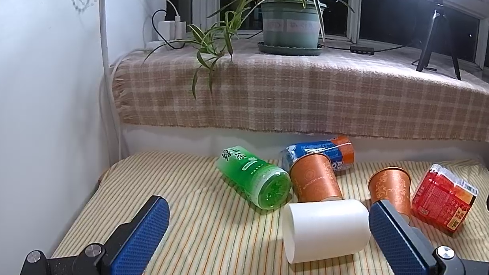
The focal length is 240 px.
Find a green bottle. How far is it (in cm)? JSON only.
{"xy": [264, 183], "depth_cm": 33.1}
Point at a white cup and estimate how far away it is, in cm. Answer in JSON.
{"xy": [325, 229], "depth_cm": 24.5}
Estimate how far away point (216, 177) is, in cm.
42.9
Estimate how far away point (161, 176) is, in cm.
42.4
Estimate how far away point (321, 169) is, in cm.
35.2
